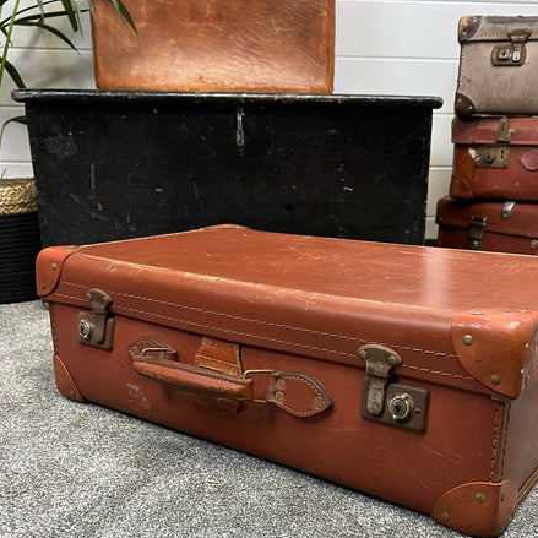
Depth reading at the brown leather suitcase at [341, 358]? -> 101.3 cm
How far is the leather strap loop at [234, 387] from where the picture was taken? -> 106.2 cm
Would you say the metal latch at [390, 392] lies more than 200 cm from where the camera is? -> no
please estimate depth for the suitcase lid at [351, 299] -> 101.6 cm
What's the z-distance of the surface at [308, 452] from the camera? -> 107.3 cm
Find the depth of the surface at [245, 492]. -> 106.3 cm
Camera-to-surface at [208, 455] range? -> 114.9 cm
